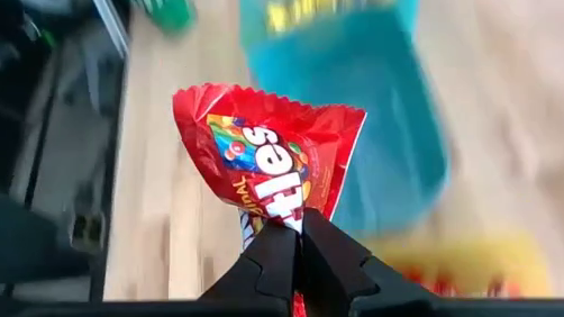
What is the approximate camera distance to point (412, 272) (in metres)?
0.30

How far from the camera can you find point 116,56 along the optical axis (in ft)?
1.96

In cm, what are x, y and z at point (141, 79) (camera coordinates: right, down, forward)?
(-21.5, -12.1, 54.5)

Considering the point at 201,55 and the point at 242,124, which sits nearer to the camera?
the point at 242,124

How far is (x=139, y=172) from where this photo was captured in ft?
1.53

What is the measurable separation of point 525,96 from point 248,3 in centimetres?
30.3

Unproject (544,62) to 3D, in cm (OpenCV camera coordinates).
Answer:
(22.8, -8.4, 32.6)

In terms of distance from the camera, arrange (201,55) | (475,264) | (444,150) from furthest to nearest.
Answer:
1. (201,55)
2. (475,264)
3. (444,150)

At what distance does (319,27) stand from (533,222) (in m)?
0.24

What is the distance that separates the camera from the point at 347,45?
37.0 centimetres

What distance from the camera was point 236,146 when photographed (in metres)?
0.10

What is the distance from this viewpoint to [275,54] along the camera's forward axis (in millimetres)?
368

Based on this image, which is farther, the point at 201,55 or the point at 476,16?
the point at 201,55

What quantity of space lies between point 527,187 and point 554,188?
1.7 centimetres

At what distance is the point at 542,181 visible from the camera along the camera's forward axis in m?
0.29

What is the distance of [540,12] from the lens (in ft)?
1.13

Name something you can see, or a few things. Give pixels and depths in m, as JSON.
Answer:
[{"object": "red candy packet", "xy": [270, 152], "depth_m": 0.100}]

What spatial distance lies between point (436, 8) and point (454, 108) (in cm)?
12.3
